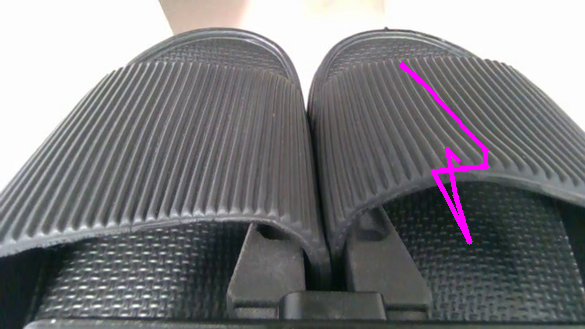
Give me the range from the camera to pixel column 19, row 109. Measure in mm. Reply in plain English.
The camera is 342 mm from pixel column 19, row 109.
